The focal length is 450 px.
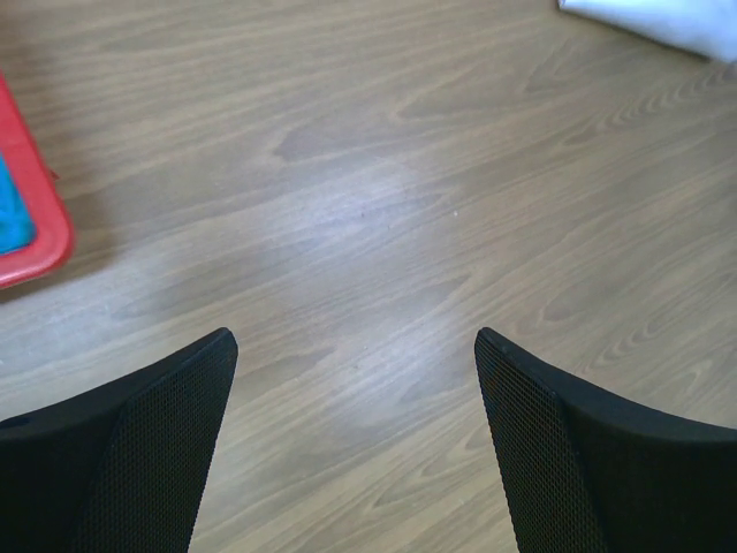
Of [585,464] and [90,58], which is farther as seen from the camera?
[90,58]

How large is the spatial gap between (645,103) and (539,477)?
1.652 ft

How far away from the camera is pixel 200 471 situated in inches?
4.74

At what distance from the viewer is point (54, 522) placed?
67 mm

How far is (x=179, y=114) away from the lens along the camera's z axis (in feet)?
1.004

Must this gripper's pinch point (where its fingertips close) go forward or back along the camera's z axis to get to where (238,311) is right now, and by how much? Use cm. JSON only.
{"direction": "forward", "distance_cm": 17.1}

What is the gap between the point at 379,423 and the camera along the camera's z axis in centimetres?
35.7

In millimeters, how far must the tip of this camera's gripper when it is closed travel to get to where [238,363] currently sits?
195

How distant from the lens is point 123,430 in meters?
0.084

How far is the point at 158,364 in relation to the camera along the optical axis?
0.111m

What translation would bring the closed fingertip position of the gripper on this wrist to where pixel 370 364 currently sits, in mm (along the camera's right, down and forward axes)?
(5, 46, 206)

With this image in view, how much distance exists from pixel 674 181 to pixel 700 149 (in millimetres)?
59

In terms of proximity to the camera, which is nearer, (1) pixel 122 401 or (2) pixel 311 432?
(1) pixel 122 401

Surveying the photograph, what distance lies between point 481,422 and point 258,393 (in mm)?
194

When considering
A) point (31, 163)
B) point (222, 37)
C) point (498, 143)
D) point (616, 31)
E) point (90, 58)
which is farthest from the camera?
point (616, 31)

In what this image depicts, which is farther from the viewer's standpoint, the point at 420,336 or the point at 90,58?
the point at 420,336

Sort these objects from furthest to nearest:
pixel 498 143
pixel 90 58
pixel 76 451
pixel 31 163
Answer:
pixel 498 143 → pixel 90 58 → pixel 31 163 → pixel 76 451

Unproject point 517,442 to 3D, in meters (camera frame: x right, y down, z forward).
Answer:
(0.035, 0.039, 0.109)

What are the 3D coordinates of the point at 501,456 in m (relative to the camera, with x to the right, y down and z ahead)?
(0.036, 0.048, 0.123)

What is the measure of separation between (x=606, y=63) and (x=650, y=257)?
202 millimetres

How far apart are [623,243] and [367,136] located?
0.939 ft

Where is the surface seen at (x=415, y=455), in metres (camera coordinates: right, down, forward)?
(0.036, 0.142, 0.368)

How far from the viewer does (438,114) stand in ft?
1.238

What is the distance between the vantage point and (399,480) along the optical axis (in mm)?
363

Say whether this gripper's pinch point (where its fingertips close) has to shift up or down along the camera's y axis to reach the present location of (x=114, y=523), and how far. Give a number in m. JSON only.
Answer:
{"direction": "down", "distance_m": 0.025}

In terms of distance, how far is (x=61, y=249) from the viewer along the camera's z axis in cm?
21.5

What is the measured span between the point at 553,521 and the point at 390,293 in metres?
0.277
